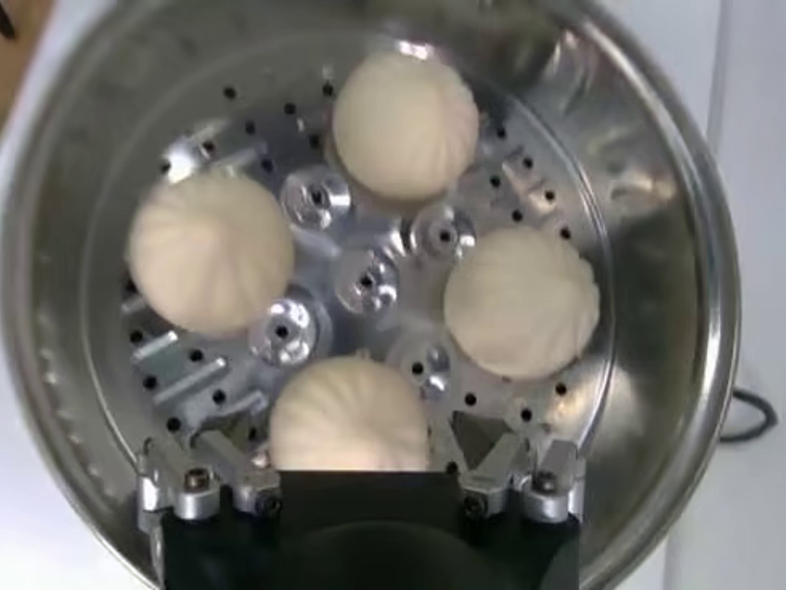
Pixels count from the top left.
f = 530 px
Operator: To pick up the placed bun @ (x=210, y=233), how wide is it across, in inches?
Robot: 2.9 in.
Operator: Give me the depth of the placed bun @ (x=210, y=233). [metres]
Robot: 0.228 m.
